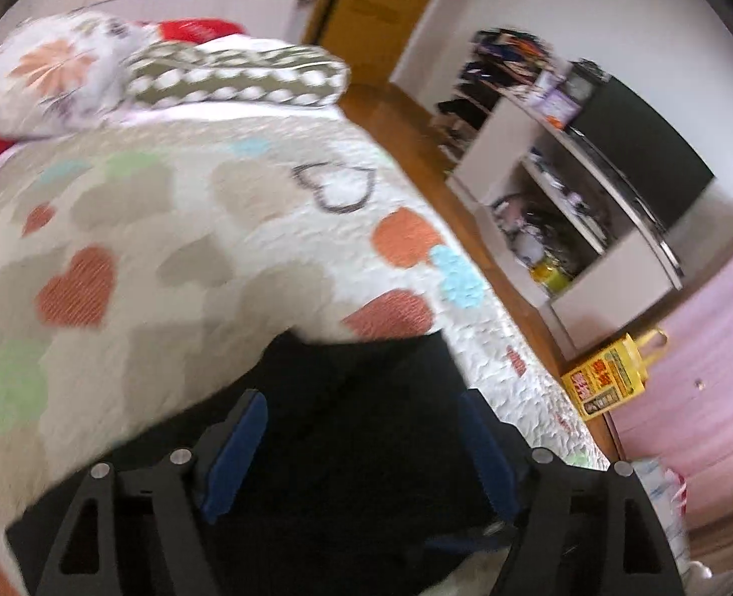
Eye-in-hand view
Give me the range from the camera to the spot at (603, 160).
=> 1.124 m.
Give the depth of the spot at (539, 163) relative to the camera.
=> 1.215 m, roughly.
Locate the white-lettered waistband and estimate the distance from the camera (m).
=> I can't see the white-lettered waistband here.
Point to the heart-print quilt.
=> (176, 243)
